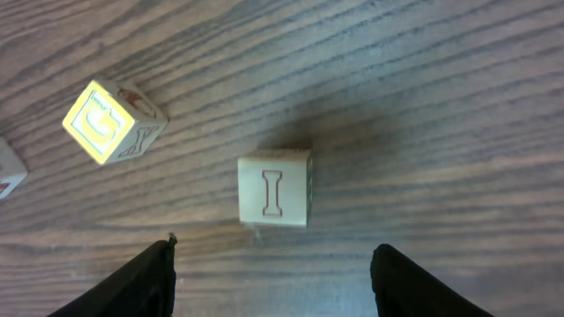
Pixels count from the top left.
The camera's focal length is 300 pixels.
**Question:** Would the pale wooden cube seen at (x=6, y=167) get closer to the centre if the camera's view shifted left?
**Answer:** yes

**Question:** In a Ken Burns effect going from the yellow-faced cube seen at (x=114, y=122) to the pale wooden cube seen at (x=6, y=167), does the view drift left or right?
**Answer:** left

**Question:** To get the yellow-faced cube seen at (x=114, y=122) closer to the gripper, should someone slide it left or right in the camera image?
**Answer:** right

